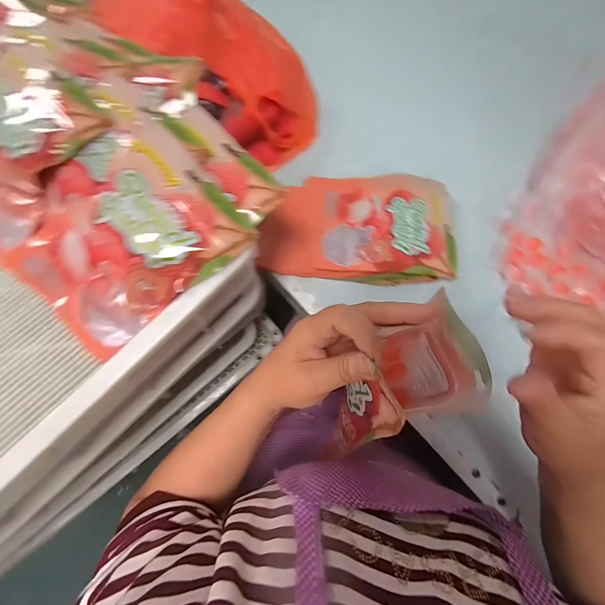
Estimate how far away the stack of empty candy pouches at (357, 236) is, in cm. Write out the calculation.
Edges: (258, 234), (454, 235)
Real size ~ 30.6 cm
Size in pixels = sqrt((454 - 258)**2 + (235 - 234)**2) = 196 px
Focal length ~ 290 px
Distance from the camera = focal length * real size / size in pixels = 290 * 30.6 / 196 = 45.3 cm
